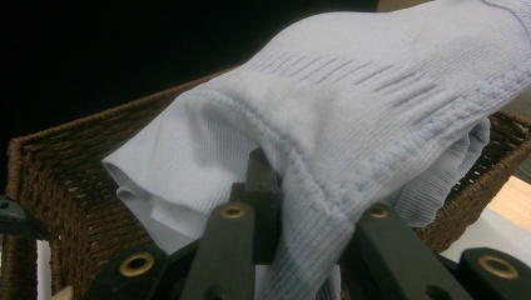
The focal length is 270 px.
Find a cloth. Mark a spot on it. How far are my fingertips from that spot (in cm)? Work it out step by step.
Where the fingertips would meet: at (286, 165), depth ≈ 11.2 cm
Cloth: at (351, 118), depth ≈ 7.8 cm
Forward = object depth - fingertip depth = 7.8 - 11.2 = -3.4 cm
Right of the fingertips ≈ 1.6 cm
Down from the fingertips ≈ -1.6 cm
Total distance = √(forward² + right² + down²) = √((-3.4)² + 1.6² + (-1.6)²) = 4.1 cm
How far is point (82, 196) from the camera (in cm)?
31.4
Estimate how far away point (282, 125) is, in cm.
8.7
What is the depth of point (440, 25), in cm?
9.3
